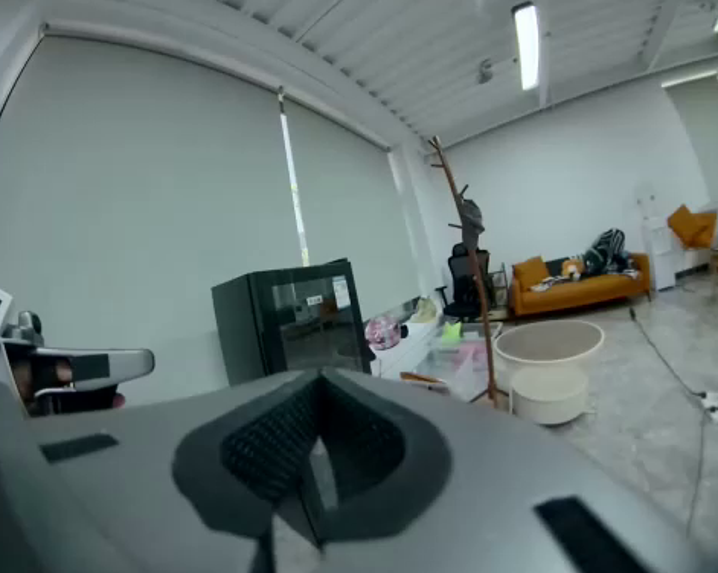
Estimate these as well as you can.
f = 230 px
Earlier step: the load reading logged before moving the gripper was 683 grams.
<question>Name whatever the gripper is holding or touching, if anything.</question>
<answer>Nothing that can be seen</answer>
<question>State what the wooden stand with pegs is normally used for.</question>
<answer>Hanging coats and hats</answer>
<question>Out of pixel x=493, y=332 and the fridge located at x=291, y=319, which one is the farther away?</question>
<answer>pixel x=493, y=332</answer>
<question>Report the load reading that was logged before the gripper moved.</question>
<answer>The logged load reading was 683 grams.</answer>
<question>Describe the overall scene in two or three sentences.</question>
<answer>The view is a wide, distorted look across a bright indoor room with pale walls, large grey blinds and a smooth grey floor. A dark glass-fronted cabinet stands near the middle, with a wooden coat stand and pale round containers to its right. An orange sofa with cushions and striped fabric on it sits against the far wall.</answer>
